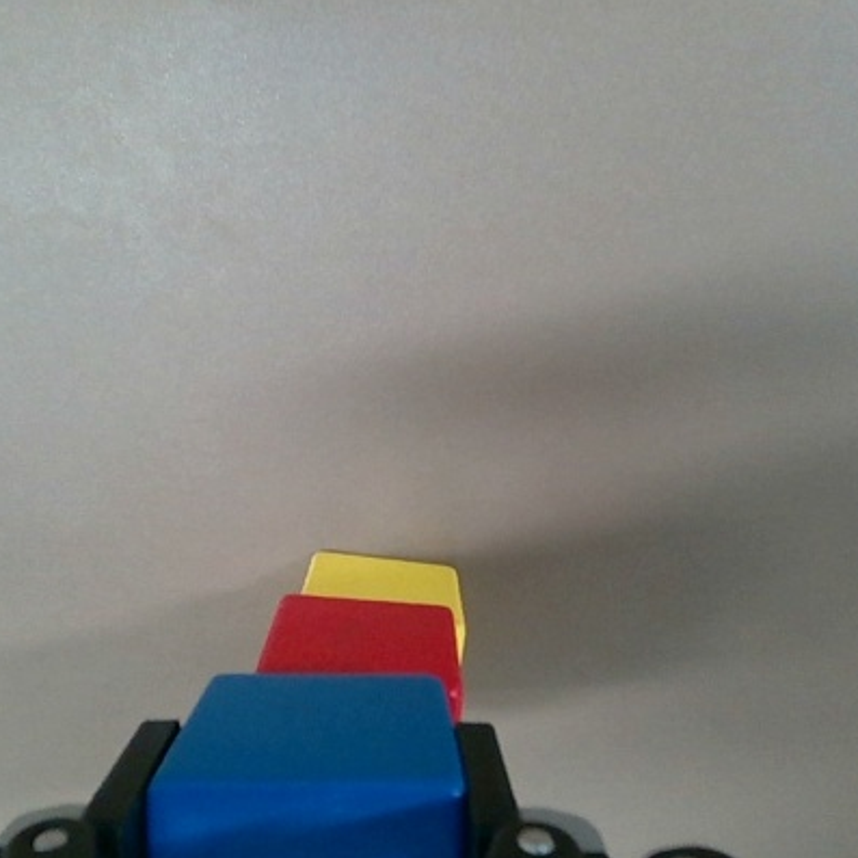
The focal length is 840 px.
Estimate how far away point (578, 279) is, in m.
0.262
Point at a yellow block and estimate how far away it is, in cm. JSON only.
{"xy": [340, 575], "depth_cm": 26.0}
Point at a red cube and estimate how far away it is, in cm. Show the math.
Location: (320, 634)
Endpoints: (275, 620), (458, 666)
Size in the image = sqrt((458 - 275)^2 + (666 - 620)^2) = 189 px
Actual size: about 4.7 cm
Depth = focal length * actual size / size in the image = 840 * 4.7 / 189 = 20.9 cm
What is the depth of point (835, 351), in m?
0.264
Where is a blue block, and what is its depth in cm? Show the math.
Location: (307, 802)
Endpoints: (150, 827), (465, 827)
Size in the image = 465 - 150 = 315 px
Actual size: about 4.7 cm
Depth = focal length * actual size / size in the image = 840 * 4.7 / 315 = 12.5 cm
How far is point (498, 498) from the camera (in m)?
0.280
